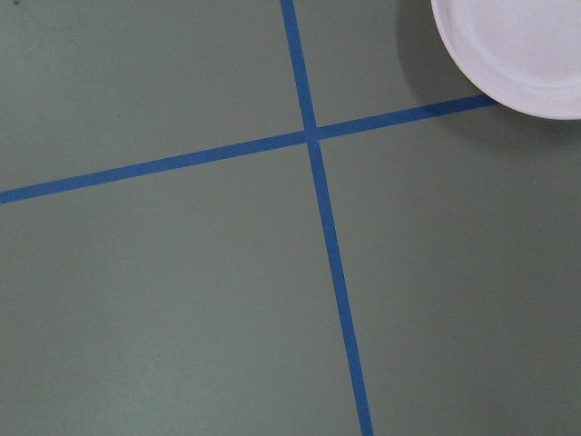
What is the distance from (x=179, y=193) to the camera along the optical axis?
1.151 feet

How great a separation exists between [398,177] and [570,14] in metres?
0.173

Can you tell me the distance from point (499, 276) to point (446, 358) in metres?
0.080

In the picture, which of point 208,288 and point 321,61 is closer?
point 321,61

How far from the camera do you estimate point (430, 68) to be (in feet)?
1.073

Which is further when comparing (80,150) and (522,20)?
(80,150)

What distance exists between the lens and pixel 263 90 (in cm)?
33.7

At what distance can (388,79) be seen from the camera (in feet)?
1.084

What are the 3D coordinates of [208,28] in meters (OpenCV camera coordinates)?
(-0.065, -0.152, 0.335)

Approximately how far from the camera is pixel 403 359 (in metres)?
0.353

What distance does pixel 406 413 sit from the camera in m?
0.357

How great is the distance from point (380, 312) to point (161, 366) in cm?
19.5

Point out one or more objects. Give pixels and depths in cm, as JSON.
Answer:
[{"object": "crossing blue tape lines", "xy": [313, 135], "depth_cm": 33.9}]

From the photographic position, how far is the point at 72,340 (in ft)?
1.216

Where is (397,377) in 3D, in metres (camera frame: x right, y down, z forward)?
(0.090, 0.133, 0.354)

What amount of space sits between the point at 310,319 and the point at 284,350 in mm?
35

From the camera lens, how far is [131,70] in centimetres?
34.2
